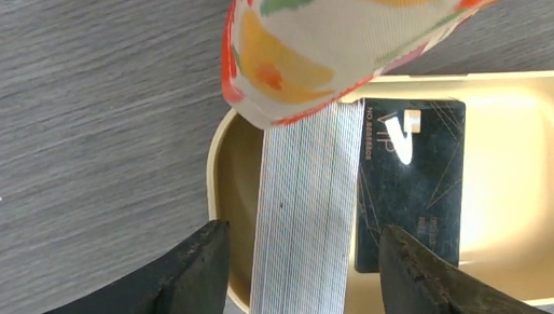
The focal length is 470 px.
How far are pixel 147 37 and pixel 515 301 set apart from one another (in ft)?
0.63

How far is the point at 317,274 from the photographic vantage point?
171mm

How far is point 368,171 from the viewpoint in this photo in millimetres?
224

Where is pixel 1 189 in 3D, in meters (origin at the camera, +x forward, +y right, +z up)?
(0.216, -0.123, -0.015)

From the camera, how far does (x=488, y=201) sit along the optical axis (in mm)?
231

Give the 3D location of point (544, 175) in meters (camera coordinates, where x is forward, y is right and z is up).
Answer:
(0.233, 0.140, -0.009)

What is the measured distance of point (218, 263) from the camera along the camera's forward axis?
0.13 m

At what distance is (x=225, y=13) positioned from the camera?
0.22 metres

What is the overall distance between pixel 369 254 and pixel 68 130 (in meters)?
0.15

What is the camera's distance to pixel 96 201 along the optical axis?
22.0 cm

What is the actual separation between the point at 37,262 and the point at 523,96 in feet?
0.81

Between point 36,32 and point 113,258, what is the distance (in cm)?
10.7

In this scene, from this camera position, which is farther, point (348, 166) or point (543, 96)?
point (543, 96)

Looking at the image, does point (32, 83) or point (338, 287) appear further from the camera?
point (32, 83)

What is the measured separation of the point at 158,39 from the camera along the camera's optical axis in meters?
0.22

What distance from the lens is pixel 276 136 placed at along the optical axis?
162mm

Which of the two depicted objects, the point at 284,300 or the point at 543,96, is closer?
the point at 284,300

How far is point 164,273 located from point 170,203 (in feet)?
0.41

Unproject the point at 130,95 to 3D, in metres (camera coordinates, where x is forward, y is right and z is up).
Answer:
(0.219, -0.066, 0.028)

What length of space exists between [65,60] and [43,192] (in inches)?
2.37

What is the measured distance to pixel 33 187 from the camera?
217 millimetres
